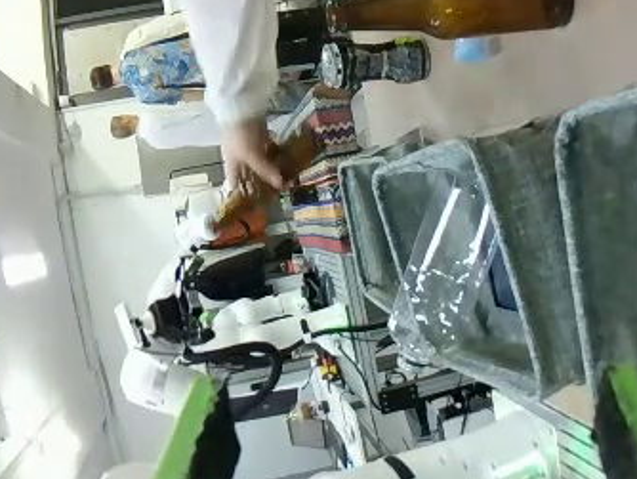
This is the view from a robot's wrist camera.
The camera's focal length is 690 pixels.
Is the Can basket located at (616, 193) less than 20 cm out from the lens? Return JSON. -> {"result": false}
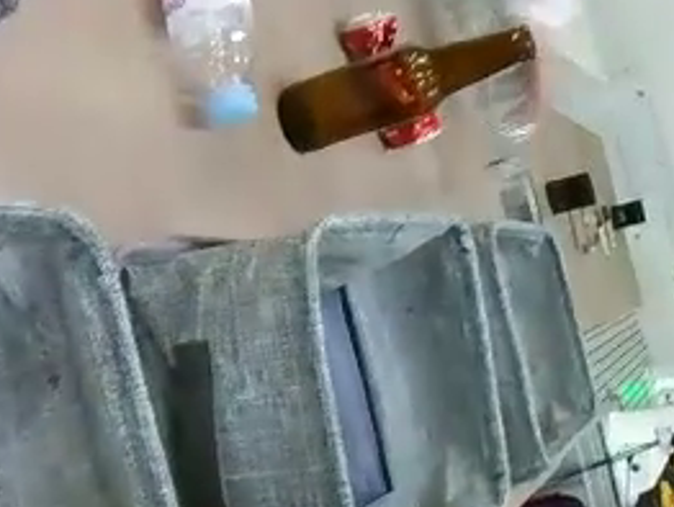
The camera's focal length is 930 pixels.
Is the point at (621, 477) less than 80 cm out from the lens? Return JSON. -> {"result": false}
